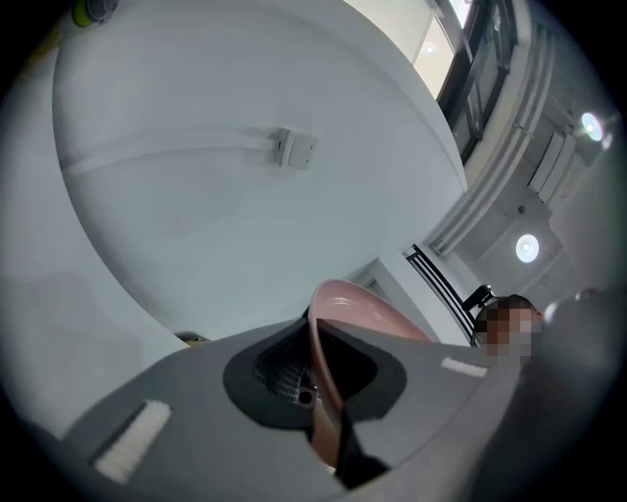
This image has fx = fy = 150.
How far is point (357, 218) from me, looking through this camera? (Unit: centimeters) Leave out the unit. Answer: 71.6
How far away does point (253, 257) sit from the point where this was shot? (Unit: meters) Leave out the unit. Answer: 0.540
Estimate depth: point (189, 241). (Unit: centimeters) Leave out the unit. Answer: 35.2
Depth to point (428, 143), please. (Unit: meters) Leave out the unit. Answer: 0.532
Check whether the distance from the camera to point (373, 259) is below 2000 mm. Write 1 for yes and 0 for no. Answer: 1
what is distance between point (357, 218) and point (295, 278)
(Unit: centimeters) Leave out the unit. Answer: 48.5
